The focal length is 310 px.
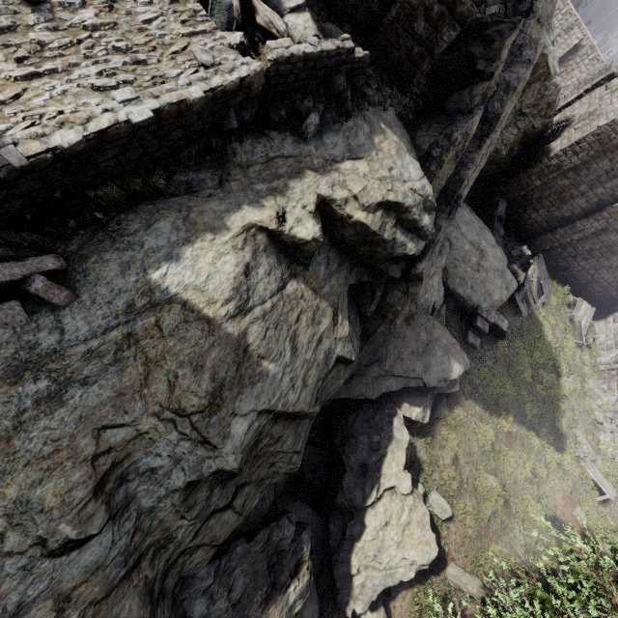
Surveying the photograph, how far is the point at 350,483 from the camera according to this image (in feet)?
28.4

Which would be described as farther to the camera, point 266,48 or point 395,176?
point 395,176

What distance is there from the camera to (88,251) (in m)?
3.50

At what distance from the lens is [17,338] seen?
9.71 ft

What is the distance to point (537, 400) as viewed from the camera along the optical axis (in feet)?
56.5

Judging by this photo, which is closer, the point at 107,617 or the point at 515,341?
the point at 107,617

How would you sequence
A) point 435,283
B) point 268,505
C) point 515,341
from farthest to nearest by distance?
point 515,341 > point 435,283 > point 268,505

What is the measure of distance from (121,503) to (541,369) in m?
21.7

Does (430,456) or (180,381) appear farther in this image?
(430,456)

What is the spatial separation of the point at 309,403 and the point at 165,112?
444cm

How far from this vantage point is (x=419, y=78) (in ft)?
22.2

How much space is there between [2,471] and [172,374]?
1.52 metres

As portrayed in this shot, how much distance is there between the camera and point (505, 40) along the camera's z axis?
7.44 metres

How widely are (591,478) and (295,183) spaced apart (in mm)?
22915

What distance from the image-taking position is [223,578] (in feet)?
15.0

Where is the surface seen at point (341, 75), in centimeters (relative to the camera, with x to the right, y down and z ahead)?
(58, -417, 553)

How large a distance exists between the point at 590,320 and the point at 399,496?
23.4 m

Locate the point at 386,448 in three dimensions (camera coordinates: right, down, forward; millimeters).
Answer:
(2347, 4212, 9328)

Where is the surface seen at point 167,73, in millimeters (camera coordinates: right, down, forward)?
(-1660, -2758, 3625)

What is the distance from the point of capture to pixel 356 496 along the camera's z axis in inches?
335

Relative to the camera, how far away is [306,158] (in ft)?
17.5

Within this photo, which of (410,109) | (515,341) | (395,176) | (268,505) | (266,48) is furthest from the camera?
(515,341)

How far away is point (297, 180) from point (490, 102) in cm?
911
